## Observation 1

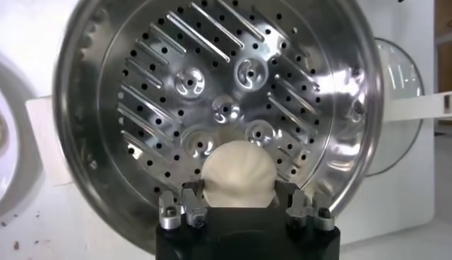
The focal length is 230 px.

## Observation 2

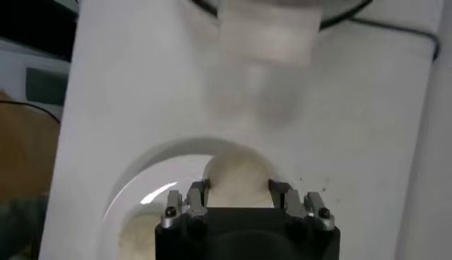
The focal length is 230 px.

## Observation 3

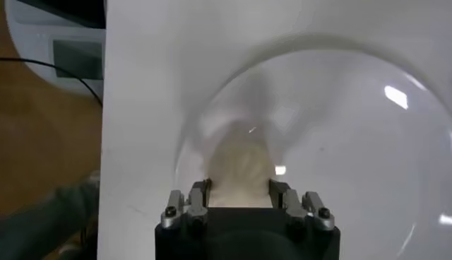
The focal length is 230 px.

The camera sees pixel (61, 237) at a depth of 29.9 in.
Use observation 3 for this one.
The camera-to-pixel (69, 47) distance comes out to 30.3 in.
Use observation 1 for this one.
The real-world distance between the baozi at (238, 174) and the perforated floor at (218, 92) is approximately 3.9 in.
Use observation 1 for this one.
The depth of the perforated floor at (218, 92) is 10.8 in.
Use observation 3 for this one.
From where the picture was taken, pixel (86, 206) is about 34.8 in away.
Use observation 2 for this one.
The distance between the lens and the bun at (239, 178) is 9.3 in.
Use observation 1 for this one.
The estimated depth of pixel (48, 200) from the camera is 15.1 in.
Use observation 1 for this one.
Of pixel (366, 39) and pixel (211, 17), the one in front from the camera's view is pixel (366, 39).
